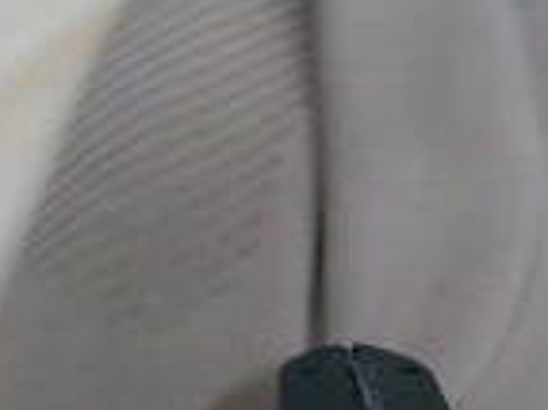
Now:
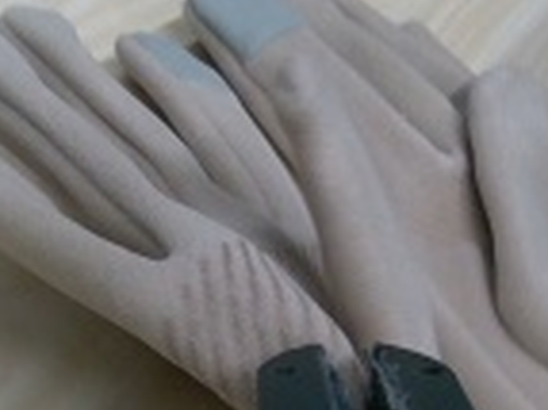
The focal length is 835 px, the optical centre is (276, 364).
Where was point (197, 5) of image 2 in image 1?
out of view
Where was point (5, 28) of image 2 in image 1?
out of view
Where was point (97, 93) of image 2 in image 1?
out of view
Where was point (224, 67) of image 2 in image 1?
out of view
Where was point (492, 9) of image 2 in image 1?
out of view
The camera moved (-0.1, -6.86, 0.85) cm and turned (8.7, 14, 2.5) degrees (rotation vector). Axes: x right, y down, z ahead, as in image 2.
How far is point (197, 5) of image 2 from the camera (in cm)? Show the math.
In image 1: out of view, so can't triangulate
Estimated depth ~ 20.6 cm
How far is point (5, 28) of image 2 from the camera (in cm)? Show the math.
In image 1: out of view, so can't triangulate
Estimated depth ~ 18.2 cm
